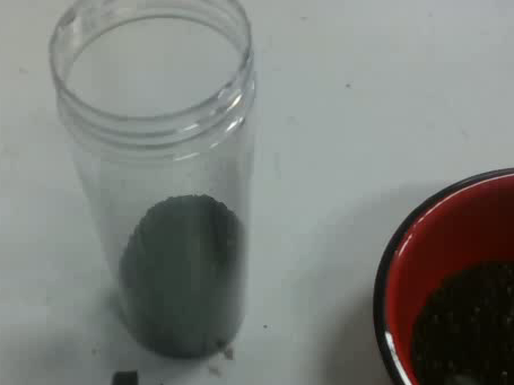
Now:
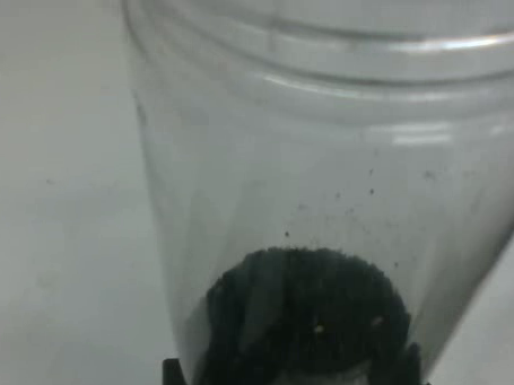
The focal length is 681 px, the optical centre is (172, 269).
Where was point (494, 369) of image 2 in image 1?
[348, 249]
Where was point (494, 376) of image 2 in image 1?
[347, 254]
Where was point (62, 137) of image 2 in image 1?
[38, 32]
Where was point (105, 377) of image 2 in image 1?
[50, 230]
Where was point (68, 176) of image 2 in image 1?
[39, 66]
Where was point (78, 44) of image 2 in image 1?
out of view
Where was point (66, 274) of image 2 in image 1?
[27, 148]
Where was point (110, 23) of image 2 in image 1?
out of view
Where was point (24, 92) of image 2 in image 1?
out of view
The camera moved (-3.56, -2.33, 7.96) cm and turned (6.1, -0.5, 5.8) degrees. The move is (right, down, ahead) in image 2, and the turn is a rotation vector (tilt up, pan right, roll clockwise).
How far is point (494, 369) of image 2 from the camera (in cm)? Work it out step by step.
In image 1: (348, 249)
Lens distortion: small
Without the rotation = (348, 249) rotated by (-6.1, 0.5, -5.8) degrees = (355, 303)
Shift in x = 355 − 494 = -139 px
Pixels from centre = 355 − 172 = 183 px
Depth = (focal length × move right − pixels from centre × move ahead) / shift = (681 × (-3.56) − 183 × 7.96) / (-139) = (-2424.36 − 1456.68) / (-139) = -3881.04 / (-139) = 27.9 cm
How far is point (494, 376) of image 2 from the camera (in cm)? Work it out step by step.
In image 1: (347, 254)
Lens distortion: small
Without the rotation = (347, 254) rotated by (-6.1, 0.5, -5.8) degrees = (355, 309)
Shift in x = 355 − 494 = -139 px
Pixels from centre = 355 − 172 = 183 px
Depth = (focal length × move right − pixels from centre × move ahead) / shift = (681 × (-3.56) − 183 × 7.96) / (-139) = (-2424.36 − 1456.68) / (-139) = -3881.04 / (-139) = 27.9 cm
